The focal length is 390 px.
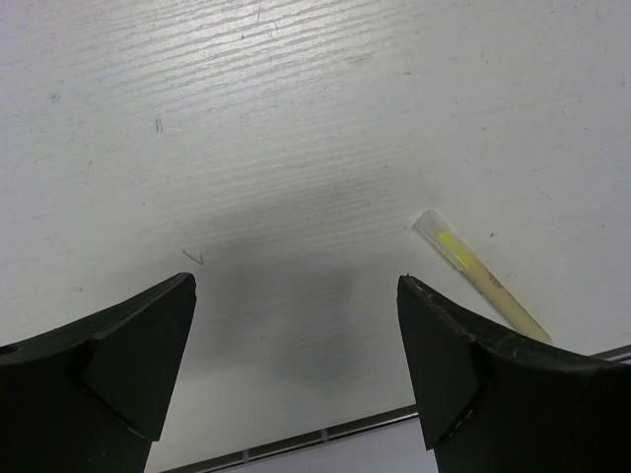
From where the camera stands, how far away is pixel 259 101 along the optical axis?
7.40 inches

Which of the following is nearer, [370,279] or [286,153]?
[286,153]

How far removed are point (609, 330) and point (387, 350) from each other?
14.5 centimetres

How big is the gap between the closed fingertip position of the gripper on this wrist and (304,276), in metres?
0.067

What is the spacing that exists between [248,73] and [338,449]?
9.13 inches

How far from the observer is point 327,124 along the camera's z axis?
0.636 feet

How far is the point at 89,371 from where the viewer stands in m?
0.079

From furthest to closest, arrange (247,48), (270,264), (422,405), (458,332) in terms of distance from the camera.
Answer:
(270,264), (247,48), (422,405), (458,332)

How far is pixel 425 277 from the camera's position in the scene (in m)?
0.222

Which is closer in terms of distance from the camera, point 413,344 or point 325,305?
point 413,344

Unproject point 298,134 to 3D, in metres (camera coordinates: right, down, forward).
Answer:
(-0.005, -0.053, 0.194)

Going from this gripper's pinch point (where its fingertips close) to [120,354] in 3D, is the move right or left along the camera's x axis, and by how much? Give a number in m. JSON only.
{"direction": "left", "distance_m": 0.040}

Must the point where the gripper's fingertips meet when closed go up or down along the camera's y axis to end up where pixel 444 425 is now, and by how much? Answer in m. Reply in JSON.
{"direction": "down", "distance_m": 0.029}

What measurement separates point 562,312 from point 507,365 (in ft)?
0.702

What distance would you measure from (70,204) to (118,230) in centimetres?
2.6

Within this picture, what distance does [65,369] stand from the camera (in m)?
0.072

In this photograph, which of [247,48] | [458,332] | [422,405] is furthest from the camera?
[247,48]

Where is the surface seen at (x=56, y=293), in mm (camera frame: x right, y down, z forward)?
(-136, 29, 207)

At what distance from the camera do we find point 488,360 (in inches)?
2.83

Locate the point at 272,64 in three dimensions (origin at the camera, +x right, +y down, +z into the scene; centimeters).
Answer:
(-1.7, -8.4, 18.4)

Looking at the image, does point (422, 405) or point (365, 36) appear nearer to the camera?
point (422, 405)

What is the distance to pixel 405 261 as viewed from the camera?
0.218 m

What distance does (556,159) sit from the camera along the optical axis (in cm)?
20.9

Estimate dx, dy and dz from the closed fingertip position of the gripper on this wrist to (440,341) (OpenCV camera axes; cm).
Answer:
(3.9, 0.9, -5.1)

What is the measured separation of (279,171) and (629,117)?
0.624ft

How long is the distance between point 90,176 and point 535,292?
25.7 cm

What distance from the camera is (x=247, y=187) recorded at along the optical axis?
0.199 m
